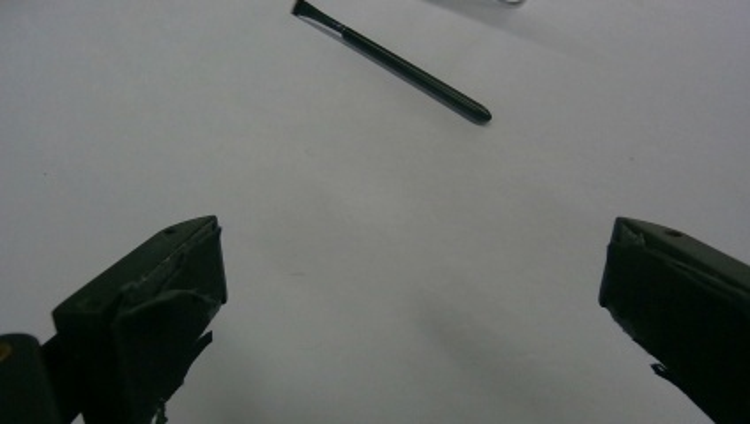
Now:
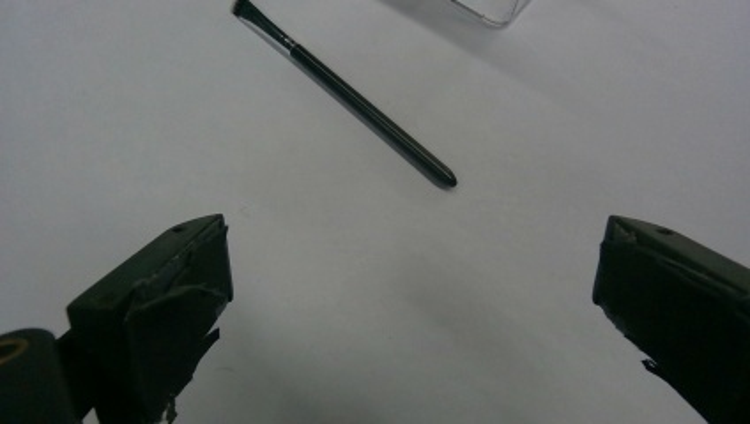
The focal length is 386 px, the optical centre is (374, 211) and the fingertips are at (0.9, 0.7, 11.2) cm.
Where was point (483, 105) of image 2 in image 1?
[507, 61]
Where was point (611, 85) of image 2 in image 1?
[617, 40]
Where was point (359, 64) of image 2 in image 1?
[400, 40]
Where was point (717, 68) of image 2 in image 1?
[713, 20]
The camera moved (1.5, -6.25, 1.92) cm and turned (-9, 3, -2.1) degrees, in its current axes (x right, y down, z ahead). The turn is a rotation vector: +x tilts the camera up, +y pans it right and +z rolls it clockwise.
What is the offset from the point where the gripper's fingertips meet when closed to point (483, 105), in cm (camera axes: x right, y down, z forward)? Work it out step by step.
In image 1: (507, 61)
Lens distortion: small
With the camera's turn undone = (507, 61) rotated by (9, -3, 2.1) degrees = (501, -5)
Parallax in y = -5 − 105 = -110 px
Pixels from centre = -5 − 211 = -216 px
Depth = (focal length × move down − pixels from centre × move ahead) / parallax = (386 × (-6.25) − (-216) × 1.92) / (-110) = (-2412.5 − (-414.72)) / (-110) = -1997.78 / (-110) = 18.2 cm
Right of the camera = (x − centre x) × depth / focal length = (483 − 374) × 18.2 / 386 = 5.1 cm
Down from the camera = (y − centre y) × depth / focal length = (105 − 211) × 18.2 / 386 = -5.0 cm
Offset = (right, down, depth) − fingertips = (5.1, -5.0, 18.2) − (0.9, 0.7, 11.2) = (4.2, -5.7, 7.0) cm
Between the fingers? no
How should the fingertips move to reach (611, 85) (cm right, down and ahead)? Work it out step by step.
In image 1: (617, 40)
Lens distortion: small
With the camera's turn undone = (617, 40) rotated by (9, -3, 2.1) degrees = (616, -22)
Parallax in y = -22 − 85 = -107 px
Pixels from centre = -22 − 211 = -233 px
Depth = (focal length × move down − pixels from centre × move ahead) / parallax = (386 × (-6.25) − (-233) × 1.92) / (-107) = (-2412.5 − (-447.36)) / (-107) = -1965.14 / (-107) = 18.4 cm
Right of the camera = (x − centre x) × depth / focal length = (611 − 374) × 18.4 / 386 = 11.3 cm
Down from the camera = (y − centre y) × depth / focal length = (85 − 211) × 18.4 / 386 = -6.0 cm
Offset = (right, down, depth) − fingertips = (11.3, -6.0, 18.4) − (0.9, 0.7, 11.2) = (10.4, -6.7, 7.2) cm
Between the fingers? no
